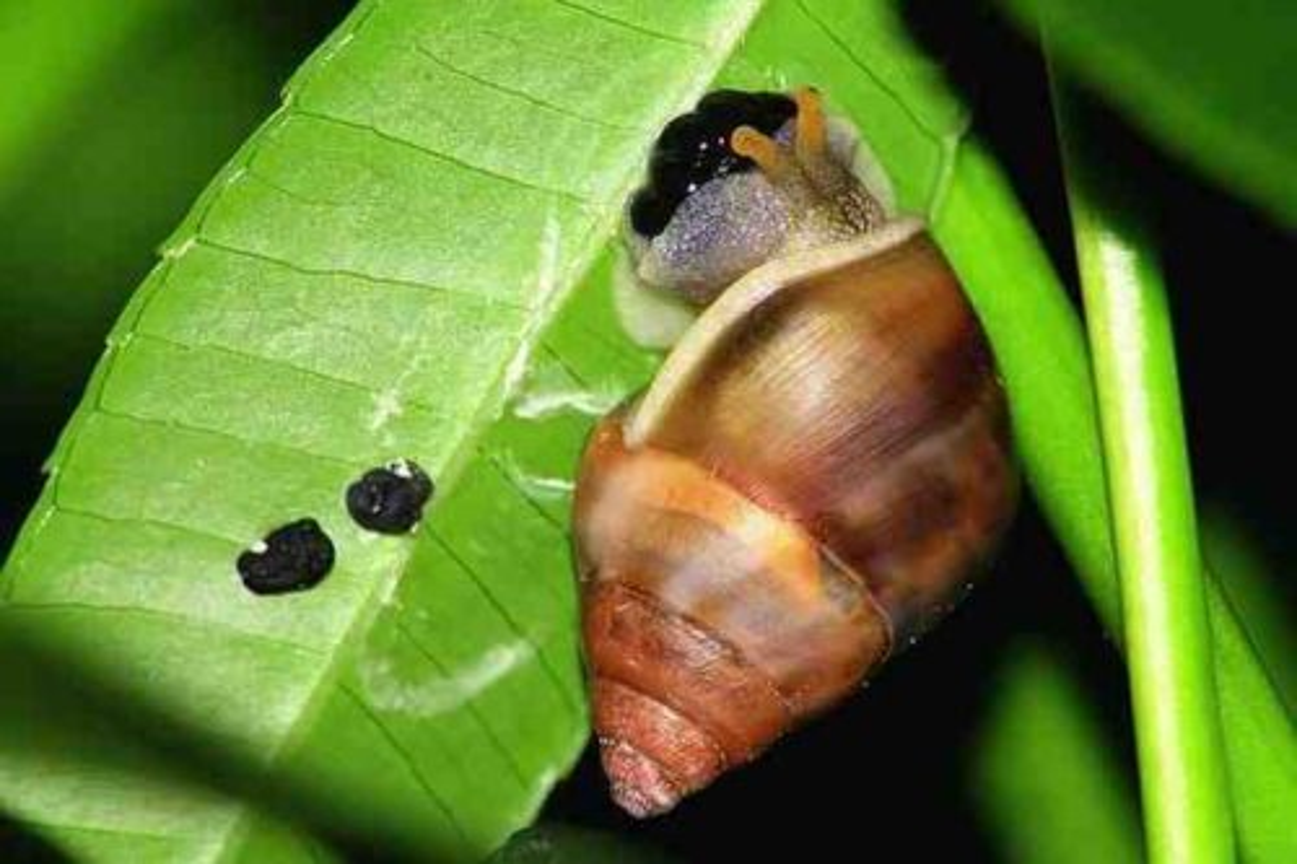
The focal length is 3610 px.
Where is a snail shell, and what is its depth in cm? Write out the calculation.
Location: (787, 507)
Edges: (616, 797), (937, 252)
Span in the image = sqrt((937 - 616)^2 + (797 - 252)^2) = 633 px
Real span: about 2.2 cm
Depth = focal length * real span / span in the image = 3610 * 2.2 / 633 = 12.5 cm
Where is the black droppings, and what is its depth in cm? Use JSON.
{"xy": [701, 151], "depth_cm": 12.5}
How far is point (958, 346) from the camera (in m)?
0.122
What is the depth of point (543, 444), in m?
0.122
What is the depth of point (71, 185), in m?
0.150
